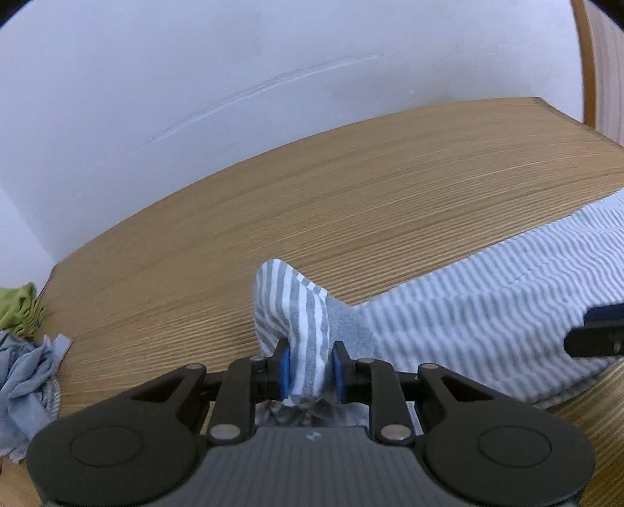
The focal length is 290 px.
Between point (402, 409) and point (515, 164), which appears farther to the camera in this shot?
point (515, 164)

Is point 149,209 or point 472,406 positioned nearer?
point 472,406

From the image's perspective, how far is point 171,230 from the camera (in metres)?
0.49

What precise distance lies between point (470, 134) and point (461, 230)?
0.911 feet

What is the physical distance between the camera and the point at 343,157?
0.47m

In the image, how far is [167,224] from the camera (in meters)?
0.51

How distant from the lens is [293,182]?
0.46m

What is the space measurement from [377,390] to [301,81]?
59.7 centimetres

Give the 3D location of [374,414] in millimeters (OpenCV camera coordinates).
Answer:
(16, 36, 67)

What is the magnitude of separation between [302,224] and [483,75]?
0.63 m

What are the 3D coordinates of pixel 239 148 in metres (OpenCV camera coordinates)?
(-0.159, -0.267, 0.577)

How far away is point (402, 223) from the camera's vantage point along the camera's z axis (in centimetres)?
32.0

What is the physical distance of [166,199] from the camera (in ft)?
1.99

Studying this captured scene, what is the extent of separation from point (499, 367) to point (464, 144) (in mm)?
390

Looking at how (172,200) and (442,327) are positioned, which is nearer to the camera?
(442,327)

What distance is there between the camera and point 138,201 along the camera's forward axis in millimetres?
601

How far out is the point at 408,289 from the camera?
24.8cm
